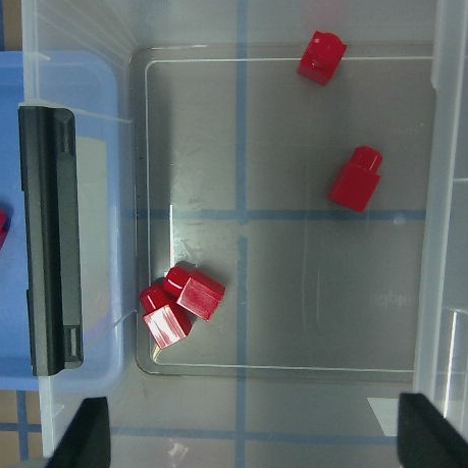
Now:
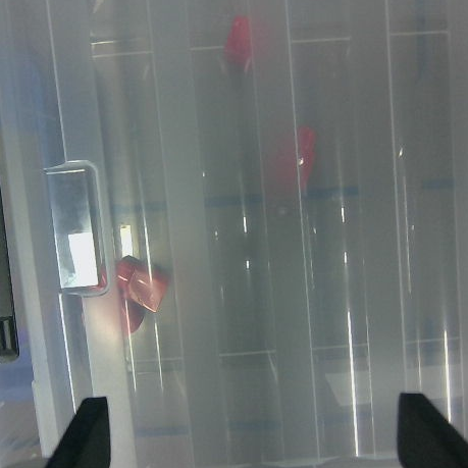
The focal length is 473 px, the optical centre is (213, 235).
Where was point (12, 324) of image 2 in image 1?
[79, 332]
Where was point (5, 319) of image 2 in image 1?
[73, 327]
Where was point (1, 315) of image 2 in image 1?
[69, 323]
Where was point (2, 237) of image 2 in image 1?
[76, 248]
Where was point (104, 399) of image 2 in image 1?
on the gripper
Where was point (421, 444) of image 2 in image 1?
on the gripper
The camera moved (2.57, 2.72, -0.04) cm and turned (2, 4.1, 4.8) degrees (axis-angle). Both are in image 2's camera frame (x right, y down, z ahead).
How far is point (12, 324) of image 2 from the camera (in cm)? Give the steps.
In image 1: (79, 332)
Lens distortion: small
With the camera's turn undone = (79, 332) rotated by (-2, -4.1, -4.8) degrees = (50, 364)
Disparity in y = 364 − 324 = 40 px
Pixels from centre = 364 − 235 = 129 px
Depth = (focal length × move down − pixels from centre × move ahead) / disparity = (473 × 2.72 − 129 × (-0.04)) / 40 = (1286.56 − (-5.16)) / 40 = 1291.72 / 40 = 32.3 cm
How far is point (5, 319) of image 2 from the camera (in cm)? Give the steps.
In image 1: (73, 327)
Lens distortion: small
With the camera's turn undone = (73, 327) rotated by (-2, -4.1, -4.8) degrees = (43, 360)
Disparity in y = 360 − 319 = 41 px
Pixels from centre = 360 − 235 = 125 px
Depth = (focal length × move down − pixels from centre × move ahead) / disparity = (473 × 2.72 − 125 × (-0.04)) / 41 = (1286.56 − (-5)) / 41 = 1291.56 / 41 = 31.5 cm
